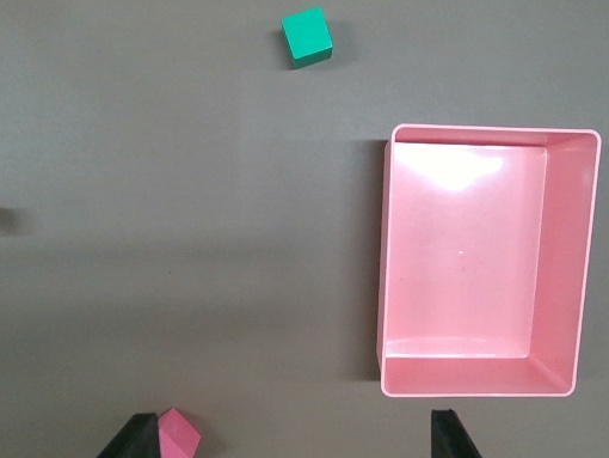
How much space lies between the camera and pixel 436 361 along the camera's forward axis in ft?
2.066

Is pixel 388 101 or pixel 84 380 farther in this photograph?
pixel 84 380

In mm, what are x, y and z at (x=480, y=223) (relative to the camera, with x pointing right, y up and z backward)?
(239, 8, -617)

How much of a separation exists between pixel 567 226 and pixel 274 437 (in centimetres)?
49.2

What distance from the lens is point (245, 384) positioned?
64.9cm

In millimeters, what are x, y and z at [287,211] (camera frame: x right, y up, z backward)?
(-22, 23, -622)

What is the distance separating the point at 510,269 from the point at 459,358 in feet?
0.471

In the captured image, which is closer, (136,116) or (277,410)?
(136,116)

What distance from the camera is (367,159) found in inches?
24.10

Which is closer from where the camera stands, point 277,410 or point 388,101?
point 388,101

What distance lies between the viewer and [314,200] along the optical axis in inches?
24.38

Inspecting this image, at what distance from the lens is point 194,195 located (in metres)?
0.622

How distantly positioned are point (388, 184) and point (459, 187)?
11.7cm

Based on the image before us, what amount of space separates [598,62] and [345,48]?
13.07 inches

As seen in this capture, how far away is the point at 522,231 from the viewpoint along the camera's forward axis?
0.617 meters

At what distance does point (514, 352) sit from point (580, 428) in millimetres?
163

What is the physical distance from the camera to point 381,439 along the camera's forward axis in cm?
65.4

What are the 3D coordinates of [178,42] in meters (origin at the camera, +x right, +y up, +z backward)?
(-0.159, 0.235, -0.601)

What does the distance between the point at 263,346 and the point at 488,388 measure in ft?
0.991

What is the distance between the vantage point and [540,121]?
0.601 metres

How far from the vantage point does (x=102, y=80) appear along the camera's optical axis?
0.608m
